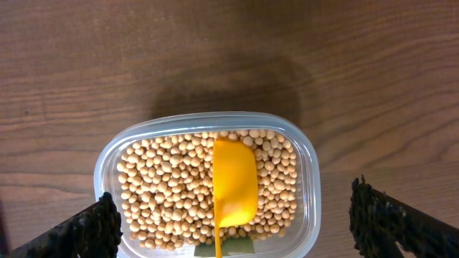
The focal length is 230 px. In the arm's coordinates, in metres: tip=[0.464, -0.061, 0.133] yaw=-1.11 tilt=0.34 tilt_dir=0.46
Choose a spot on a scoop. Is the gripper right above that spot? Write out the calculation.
Scoop: at (234, 167)
Where the gripper would land: (227, 168)
Offset right in the picture ≈ 0.005 m
Offset up in the picture ≈ 0.001 m
Picture right, in the arm's axes = (cos(yaw), sin(yaw)) = (cos(-1.11), sin(-1.11)) = (0.445, -0.896)
Picture up, in the arm's axes = (-sin(yaw), cos(yaw)) = (0.896, 0.445)
Move = offset right · picture right + offset up · picture up = 0.005 · (0.445, -0.896) + 0.001 · (0.896, 0.445) = (0.003, -0.004) m
New position = tip + move = (0.464, -0.061) + (0.003, -0.004) = (0.467, -0.065) m
Distance to move = √(0.003² + (-0.004)²) = 0.005 m
Lined up (within 0.02 m)? 0.005 < 0.02, so yes
